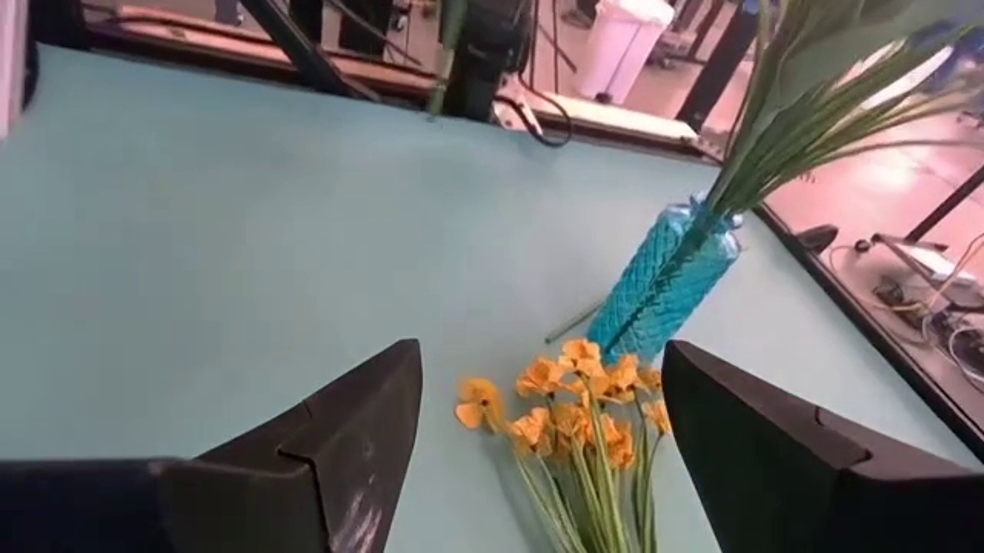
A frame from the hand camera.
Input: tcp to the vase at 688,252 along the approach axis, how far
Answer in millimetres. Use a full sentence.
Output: To be level with the vase at 688,252, the gripper must still advance 205 millimetres.
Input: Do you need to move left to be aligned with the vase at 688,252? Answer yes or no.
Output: no
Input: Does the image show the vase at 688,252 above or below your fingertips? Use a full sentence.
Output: The vase at 688,252 appears above the fingertips in the image.
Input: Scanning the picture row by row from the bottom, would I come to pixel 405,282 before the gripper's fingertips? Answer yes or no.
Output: No.
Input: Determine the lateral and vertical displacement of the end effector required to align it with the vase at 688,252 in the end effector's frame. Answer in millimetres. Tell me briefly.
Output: Go 108 millimetres to the right and 40 millimetres down.
